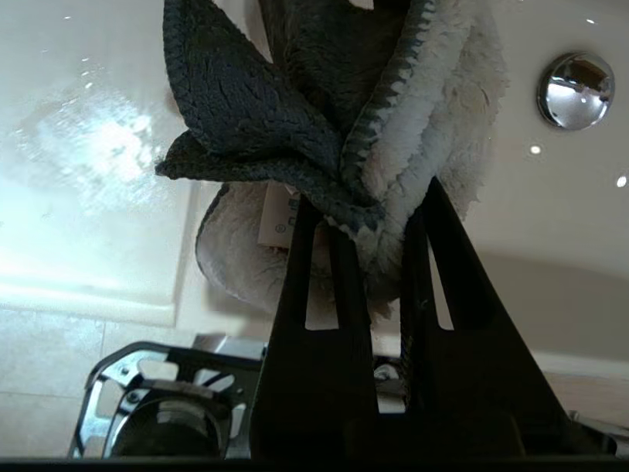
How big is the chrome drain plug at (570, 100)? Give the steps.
Real size ≈ 7.0 cm
Edge pixels: (556, 128), (594, 54)
Size in the image = √((594 − 556)² + (128 − 54)²) = 83 px
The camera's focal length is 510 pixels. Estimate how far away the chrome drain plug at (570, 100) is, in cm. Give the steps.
Distance = focal length × real size / size in the image = 510 × 7.0 / 83 = 43.0 cm
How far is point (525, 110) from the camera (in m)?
0.43
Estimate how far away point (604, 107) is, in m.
0.44
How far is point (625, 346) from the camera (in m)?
0.43
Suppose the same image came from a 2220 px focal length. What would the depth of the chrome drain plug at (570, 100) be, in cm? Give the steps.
Distance = focal length × real size / size in the image = 2220 × 7.0 / 83 = 187.2 cm
